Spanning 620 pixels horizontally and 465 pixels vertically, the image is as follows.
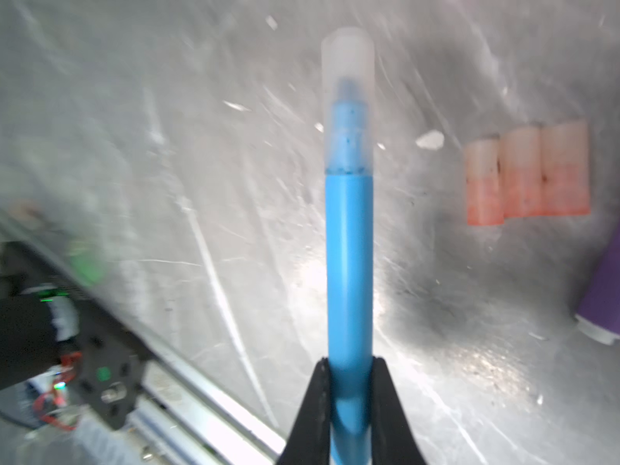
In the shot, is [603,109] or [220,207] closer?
[603,109]

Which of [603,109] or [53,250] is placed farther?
[53,250]

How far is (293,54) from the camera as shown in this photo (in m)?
0.157

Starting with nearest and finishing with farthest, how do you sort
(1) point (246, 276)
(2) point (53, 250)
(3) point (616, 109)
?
1. (3) point (616, 109)
2. (1) point (246, 276)
3. (2) point (53, 250)

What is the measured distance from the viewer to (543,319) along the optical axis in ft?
0.356

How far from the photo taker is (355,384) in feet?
0.264

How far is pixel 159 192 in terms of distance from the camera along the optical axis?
215mm

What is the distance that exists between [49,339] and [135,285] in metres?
0.071

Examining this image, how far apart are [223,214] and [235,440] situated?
5.79 inches

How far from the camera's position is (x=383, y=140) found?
13.6cm

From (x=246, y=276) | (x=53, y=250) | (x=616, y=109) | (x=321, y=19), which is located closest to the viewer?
(x=616, y=109)

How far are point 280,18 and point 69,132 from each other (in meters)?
0.218

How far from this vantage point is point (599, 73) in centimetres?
9.3

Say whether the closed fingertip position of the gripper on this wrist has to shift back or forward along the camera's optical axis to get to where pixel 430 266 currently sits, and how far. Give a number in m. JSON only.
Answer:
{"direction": "forward", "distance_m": 0.035}

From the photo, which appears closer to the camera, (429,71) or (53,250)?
(429,71)

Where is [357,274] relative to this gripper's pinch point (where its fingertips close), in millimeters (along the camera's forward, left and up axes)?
(-18, -2, 36)

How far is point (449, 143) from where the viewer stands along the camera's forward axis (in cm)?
12.2

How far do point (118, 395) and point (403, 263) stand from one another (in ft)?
0.787

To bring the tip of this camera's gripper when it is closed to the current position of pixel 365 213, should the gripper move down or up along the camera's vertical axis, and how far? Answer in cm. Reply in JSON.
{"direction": "up", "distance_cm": 5.3}

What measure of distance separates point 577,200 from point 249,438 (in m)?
0.229

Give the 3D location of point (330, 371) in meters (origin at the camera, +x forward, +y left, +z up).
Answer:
(0.085, -0.007, -0.042)

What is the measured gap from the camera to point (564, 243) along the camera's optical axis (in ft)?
0.339

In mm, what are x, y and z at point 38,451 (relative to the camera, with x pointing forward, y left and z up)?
(292, 250, -191)

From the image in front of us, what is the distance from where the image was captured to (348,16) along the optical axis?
5.53 inches

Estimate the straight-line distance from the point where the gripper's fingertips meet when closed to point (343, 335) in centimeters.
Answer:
2.4

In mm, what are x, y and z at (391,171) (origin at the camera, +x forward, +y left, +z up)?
(135, -45, 31)

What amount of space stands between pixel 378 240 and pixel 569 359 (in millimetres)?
102
